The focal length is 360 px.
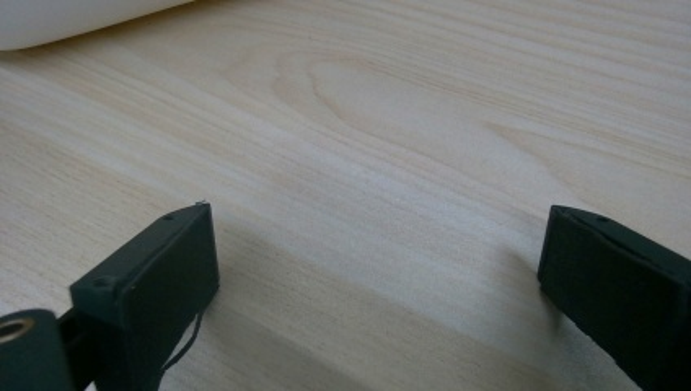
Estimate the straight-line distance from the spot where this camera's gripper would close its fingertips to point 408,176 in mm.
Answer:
17

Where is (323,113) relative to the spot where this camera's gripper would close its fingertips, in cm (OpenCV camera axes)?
(-1.6, -3.5, 1.3)

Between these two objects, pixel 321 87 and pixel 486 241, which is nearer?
pixel 486 241

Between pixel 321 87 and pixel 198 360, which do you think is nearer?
pixel 198 360

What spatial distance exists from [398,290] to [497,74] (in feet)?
0.304

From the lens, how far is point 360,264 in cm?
9.9

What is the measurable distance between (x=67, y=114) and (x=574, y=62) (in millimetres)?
190

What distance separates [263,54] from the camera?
14.0 cm

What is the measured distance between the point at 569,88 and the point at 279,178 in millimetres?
111

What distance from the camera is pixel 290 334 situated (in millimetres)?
91

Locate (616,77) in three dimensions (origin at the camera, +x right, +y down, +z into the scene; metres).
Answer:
(0.103, -0.045, 0.133)

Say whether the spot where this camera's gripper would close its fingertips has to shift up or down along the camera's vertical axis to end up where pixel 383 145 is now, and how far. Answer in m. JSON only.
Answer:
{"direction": "up", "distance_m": 0.023}

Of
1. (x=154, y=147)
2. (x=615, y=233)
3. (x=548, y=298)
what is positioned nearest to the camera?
(x=615, y=233)

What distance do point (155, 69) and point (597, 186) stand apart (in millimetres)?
162

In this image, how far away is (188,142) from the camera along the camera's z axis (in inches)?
4.71

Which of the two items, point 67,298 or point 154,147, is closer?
point 67,298

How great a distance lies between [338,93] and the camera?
0.130 meters

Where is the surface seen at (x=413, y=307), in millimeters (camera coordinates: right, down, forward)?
(18, 30, 94)

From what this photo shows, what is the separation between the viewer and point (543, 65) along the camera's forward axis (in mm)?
136

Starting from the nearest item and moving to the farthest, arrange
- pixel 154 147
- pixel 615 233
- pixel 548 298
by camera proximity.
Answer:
pixel 615 233 < pixel 548 298 < pixel 154 147

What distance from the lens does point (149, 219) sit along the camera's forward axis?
4.18 inches

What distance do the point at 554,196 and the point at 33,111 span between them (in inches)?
7.11

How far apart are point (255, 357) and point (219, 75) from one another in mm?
101

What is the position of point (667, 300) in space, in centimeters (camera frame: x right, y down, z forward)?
(5.2, 1.7, 5.7)

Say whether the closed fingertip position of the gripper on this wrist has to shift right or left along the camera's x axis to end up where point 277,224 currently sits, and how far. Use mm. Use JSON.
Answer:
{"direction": "left", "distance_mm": 29}

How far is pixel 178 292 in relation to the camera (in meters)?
0.069

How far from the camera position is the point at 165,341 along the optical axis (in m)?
0.065
